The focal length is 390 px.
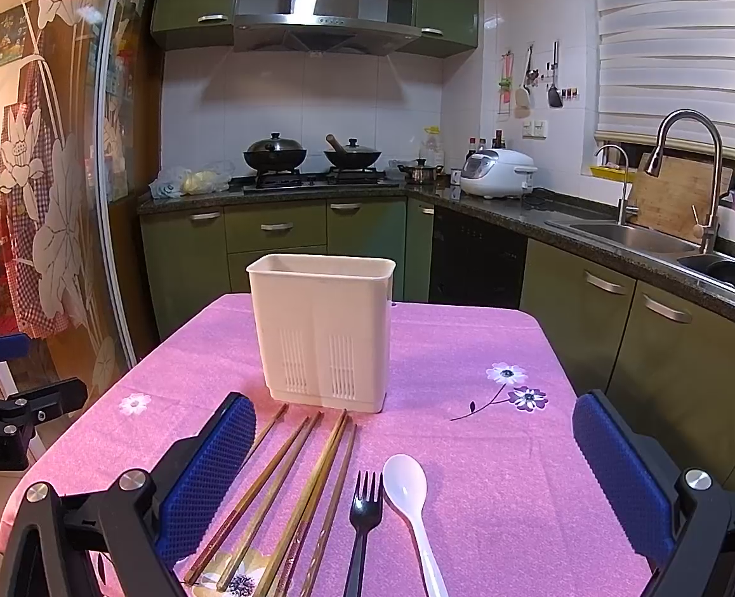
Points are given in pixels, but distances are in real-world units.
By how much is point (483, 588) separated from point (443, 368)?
0.308 metres

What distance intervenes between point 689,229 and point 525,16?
1.402 m

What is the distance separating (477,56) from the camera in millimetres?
1847

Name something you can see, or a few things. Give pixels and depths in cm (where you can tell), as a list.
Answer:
- pink flowered cloth [508, 481]: 31.0 cm
- white spoon [416, 525]: 26.4 cm
- sink [635, 236]
- cream utensil holder [324, 332]: 38.1 cm

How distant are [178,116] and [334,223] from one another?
1136 millimetres

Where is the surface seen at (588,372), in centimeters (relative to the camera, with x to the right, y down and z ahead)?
(57.0, 19.7, 89.3)

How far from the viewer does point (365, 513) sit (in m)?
0.284

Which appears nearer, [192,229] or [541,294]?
[541,294]

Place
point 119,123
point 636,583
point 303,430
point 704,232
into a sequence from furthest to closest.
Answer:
point 119,123
point 704,232
point 303,430
point 636,583

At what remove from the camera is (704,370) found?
554 millimetres

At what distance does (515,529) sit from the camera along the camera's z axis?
0.260m

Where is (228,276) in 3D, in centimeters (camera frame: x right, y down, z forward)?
(-64.3, -9.9, 172.4)

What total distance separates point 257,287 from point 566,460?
0.350 metres

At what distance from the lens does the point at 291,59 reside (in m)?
1.923

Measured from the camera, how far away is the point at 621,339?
30.61 inches

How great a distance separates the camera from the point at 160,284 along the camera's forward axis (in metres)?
1.630

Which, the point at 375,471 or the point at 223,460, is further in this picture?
the point at 375,471

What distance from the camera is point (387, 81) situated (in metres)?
2.138
